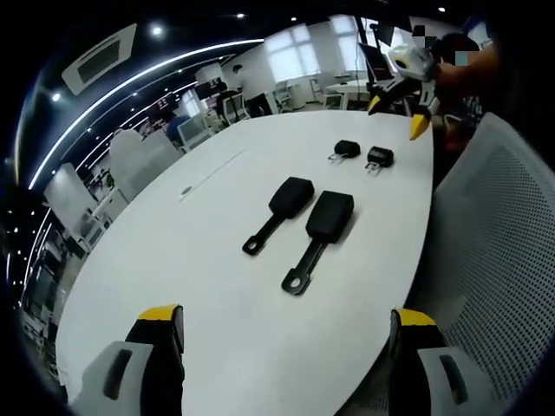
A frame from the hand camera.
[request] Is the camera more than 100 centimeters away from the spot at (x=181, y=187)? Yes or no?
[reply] No
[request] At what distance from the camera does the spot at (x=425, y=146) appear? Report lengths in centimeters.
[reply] 34.4 centimeters
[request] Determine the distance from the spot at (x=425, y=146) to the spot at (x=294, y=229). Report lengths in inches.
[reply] 16.1 inches
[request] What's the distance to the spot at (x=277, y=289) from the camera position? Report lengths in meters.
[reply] 0.211 meters
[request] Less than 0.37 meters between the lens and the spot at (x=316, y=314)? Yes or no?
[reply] Yes
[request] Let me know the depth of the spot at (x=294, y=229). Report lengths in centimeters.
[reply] 27.2 centimeters
